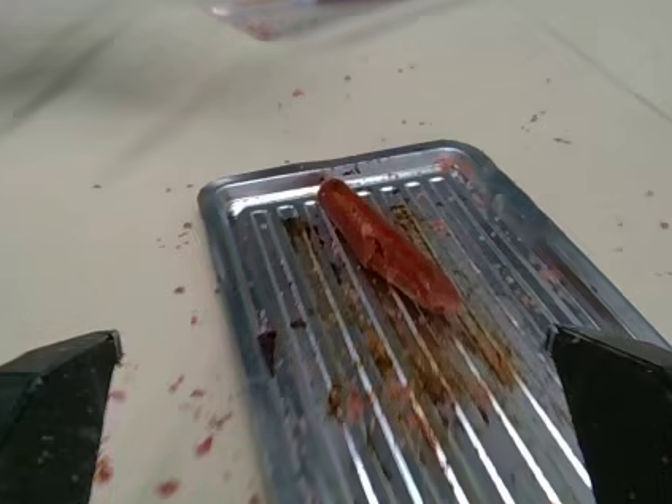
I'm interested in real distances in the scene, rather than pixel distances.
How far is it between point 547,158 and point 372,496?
0.209m

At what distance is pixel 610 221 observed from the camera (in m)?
0.282

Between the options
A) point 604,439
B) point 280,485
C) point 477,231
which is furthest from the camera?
point 477,231

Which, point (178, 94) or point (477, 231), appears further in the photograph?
point (178, 94)

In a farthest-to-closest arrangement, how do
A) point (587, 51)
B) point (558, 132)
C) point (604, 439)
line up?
point (587, 51) → point (558, 132) → point (604, 439)

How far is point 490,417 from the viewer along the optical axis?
200mm

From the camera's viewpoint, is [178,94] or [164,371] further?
[178,94]

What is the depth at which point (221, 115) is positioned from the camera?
0.360 metres

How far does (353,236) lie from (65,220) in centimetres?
13.5

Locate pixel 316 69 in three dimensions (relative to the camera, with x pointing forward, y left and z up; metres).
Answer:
(0.405, 0.012, 0.115)

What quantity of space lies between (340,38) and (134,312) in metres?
0.274

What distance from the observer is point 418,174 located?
0.303 meters

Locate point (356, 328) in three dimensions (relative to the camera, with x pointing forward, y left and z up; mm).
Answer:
(230, -7, -28)

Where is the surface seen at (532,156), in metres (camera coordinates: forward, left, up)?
(0.324, -0.099, 0.048)

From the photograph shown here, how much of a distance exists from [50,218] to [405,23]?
29.2 centimetres

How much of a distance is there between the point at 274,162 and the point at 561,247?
144 millimetres

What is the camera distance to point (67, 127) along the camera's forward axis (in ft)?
1.147

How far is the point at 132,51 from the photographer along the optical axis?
1.405 feet

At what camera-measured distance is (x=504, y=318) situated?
23.4 centimetres

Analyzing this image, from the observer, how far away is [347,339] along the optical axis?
0.226 m

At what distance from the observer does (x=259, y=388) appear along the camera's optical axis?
20.8 centimetres

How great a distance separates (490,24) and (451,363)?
1.040 feet

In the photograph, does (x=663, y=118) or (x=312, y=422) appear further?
(x=663, y=118)
